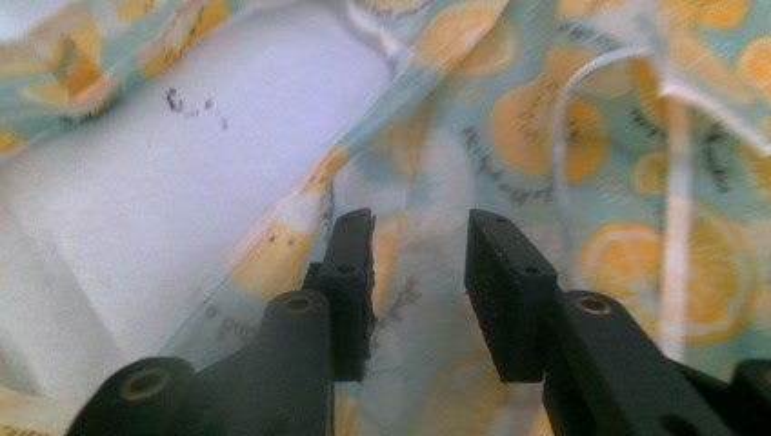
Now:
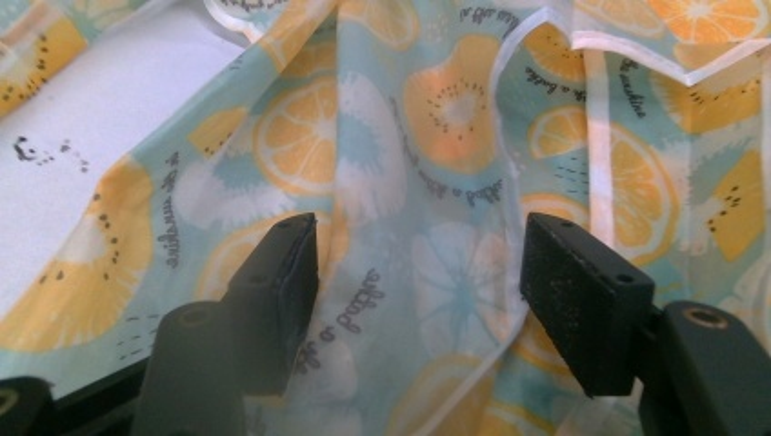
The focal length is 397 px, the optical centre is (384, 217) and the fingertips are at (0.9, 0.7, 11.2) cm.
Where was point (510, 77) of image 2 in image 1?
[618, 114]
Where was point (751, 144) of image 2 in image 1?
out of view
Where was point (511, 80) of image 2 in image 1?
[619, 118]
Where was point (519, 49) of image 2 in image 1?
[629, 87]
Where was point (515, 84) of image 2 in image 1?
[621, 123]
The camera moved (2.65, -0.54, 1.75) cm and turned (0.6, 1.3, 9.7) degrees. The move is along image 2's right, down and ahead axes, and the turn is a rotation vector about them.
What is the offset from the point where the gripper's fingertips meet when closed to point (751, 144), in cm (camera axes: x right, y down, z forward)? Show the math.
Match in image 1: out of view, so can't triangulate
Depth by eye ≈ 11.9 cm
Right of the camera = (x − centre x) × depth / focal length = (751 − 384) × 11.9 / 397 = 11.0 cm
Down from the camera = (y − centre y) × depth / focal length = (144 − 217) × 11.9 / 397 = -2.2 cm
From the fingertips = (right, down, depth) − fingertips = (11.0, -2.2, 11.9) − (0.9, 0.7, 11.2) = (10.1, -2.9, 0.7) cm
If I closed now, would that point be between the fingertips? no
